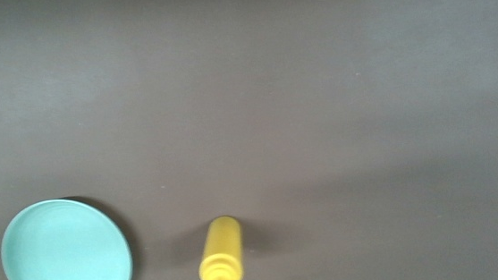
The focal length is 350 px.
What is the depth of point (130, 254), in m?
0.52
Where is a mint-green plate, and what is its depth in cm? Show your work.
Pixel: (62, 244)
Edges: (2, 254), (130, 259)
Size in pixels = √((130 - 2)² + (259 - 254)²) = 128 px
True size ≈ 19.8 cm
Distance from the camera = focal length × true size / size in pixels = 350 × 19.8 / 128 = 54.1 cm
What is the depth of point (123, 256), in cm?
52.7
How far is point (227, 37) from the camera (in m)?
0.47
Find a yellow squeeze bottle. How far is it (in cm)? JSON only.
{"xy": [221, 271], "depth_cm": 37.8}
